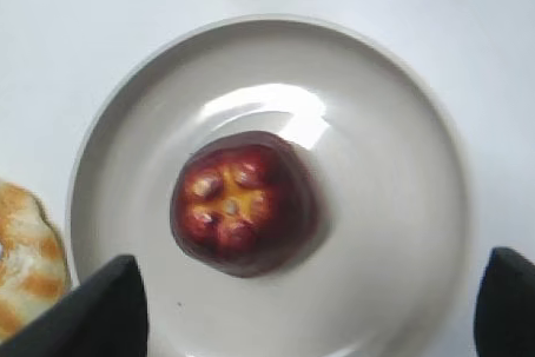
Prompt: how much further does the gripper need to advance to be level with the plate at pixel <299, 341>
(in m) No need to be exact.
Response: It's 0.14 m.

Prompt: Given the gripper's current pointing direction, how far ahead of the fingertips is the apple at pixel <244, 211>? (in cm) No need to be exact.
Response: Approximately 15 cm.

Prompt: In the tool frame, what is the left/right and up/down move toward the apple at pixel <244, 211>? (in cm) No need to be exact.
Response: In the end effector's frame, pointing the fingers straight at the apple at pixel <244, 211> calls for a shift of 3 cm to the left and 5 cm down.

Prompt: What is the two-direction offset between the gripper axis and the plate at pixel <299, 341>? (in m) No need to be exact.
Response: Move 0.01 m to the left and 0.13 m down.

